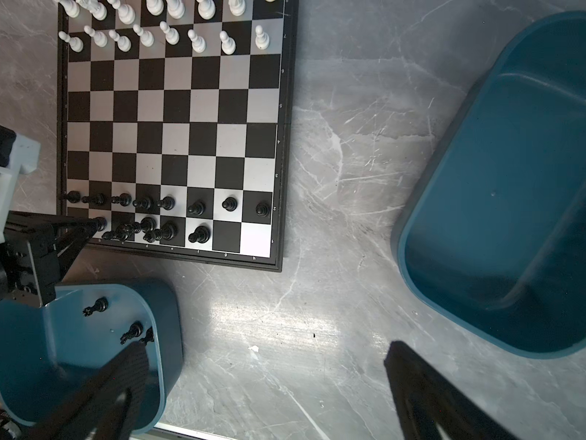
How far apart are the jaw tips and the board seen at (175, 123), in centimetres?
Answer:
approx 28.0 cm
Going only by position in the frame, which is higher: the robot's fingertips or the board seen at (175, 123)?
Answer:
the board seen at (175, 123)
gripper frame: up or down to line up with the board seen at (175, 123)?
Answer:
up
